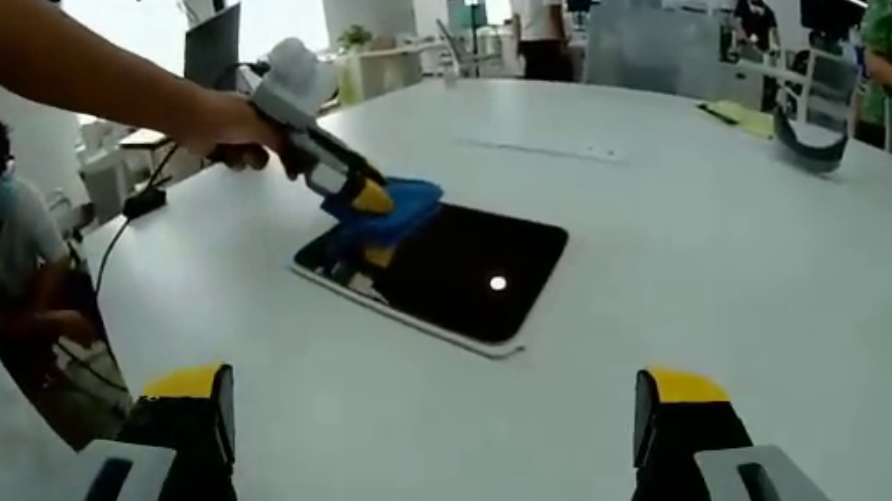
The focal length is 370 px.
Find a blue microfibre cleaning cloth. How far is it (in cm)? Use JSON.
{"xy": [417, 198], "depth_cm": 39.1}
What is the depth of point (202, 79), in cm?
84.0
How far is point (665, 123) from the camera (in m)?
0.609
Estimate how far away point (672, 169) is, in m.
0.424
